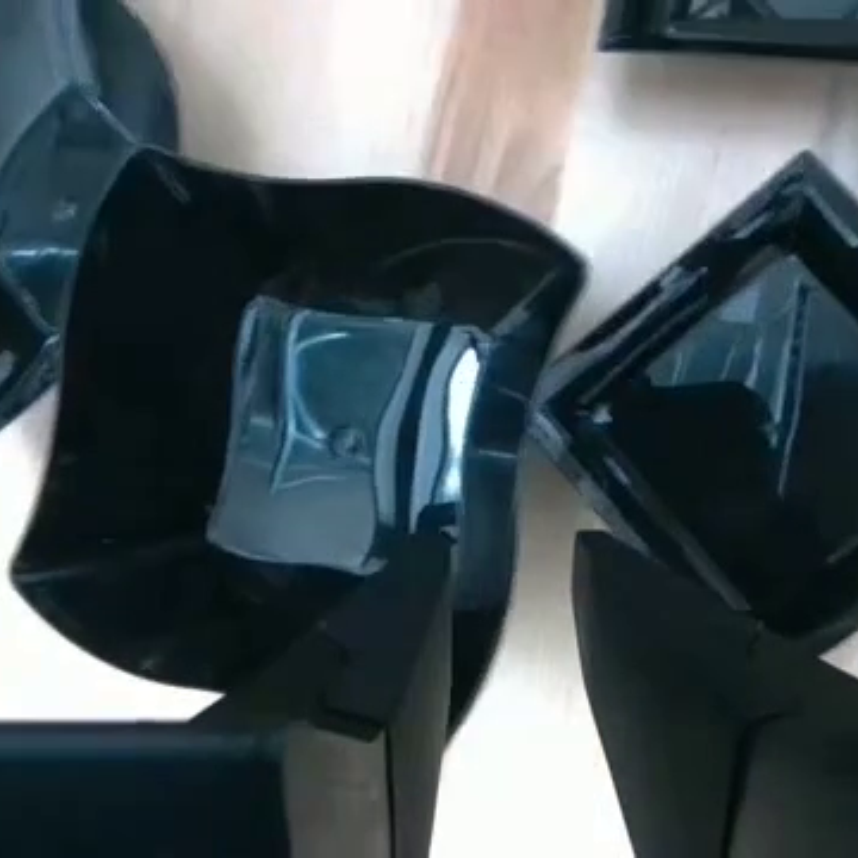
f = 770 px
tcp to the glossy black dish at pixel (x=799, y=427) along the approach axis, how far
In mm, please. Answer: 27 mm
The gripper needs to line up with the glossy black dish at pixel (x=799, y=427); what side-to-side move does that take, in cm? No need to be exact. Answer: 5 cm to the right
